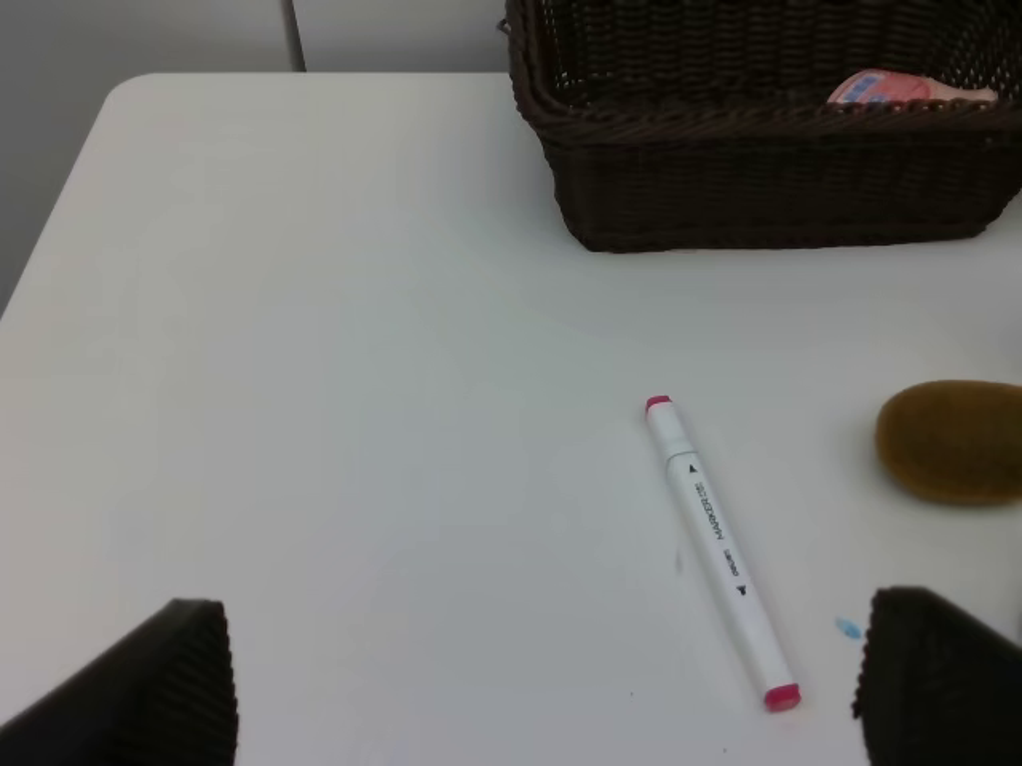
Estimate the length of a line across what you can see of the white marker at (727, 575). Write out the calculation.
Actual size ≈ 15.4 cm
Endpoints: (651, 398), (785, 710)
Apparent size = √((785 − 651)² + (710 − 398)²) = 340 px
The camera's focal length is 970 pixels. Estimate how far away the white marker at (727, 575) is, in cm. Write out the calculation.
Depth = focal length × actual size / apparent size = 970 × 15.4 / 340 = 43.9 cm
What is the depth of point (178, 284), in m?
0.537
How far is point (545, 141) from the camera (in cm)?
48.6
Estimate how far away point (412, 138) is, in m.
0.631
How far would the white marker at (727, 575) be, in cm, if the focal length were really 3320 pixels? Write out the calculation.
Depth = focal length × actual size / apparent size = 3320 × 15.4 / 340 = 150.4 cm
